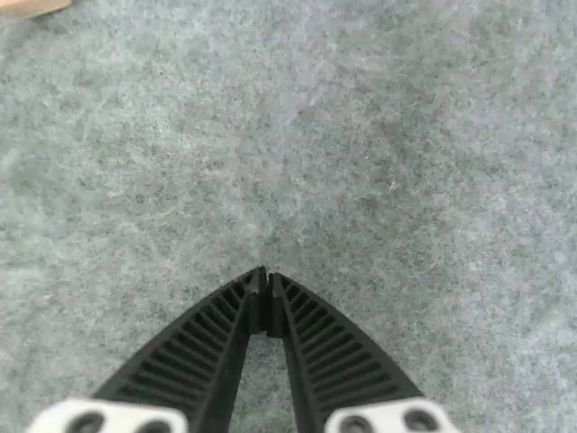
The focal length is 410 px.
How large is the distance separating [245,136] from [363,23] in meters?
0.058

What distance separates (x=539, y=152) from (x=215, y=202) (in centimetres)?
11.2

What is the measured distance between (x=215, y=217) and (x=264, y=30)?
0.220ft

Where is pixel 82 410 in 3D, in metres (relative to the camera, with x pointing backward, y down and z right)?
(-0.069, 0.034, -0.034)

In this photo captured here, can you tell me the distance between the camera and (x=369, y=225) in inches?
5.36

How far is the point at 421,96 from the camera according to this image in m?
0.142

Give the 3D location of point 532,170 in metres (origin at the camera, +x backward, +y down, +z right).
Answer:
(-0.141, -0.014, 0.085)

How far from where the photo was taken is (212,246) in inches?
5.20

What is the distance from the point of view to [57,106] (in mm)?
134

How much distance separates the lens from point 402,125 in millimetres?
141

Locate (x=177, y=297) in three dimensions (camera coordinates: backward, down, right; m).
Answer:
(-0.130, 0.027, -0.034)

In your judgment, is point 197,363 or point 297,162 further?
point 297,162

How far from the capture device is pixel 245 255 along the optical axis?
133mm

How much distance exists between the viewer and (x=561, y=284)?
13.6cm

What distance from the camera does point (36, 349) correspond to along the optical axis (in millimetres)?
126

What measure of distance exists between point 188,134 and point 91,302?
0.201 ft

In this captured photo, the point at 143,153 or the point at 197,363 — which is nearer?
the point at 197,363

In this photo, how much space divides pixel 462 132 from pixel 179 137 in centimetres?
9.6

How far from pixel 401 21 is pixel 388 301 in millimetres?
97

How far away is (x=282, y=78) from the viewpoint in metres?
0.140
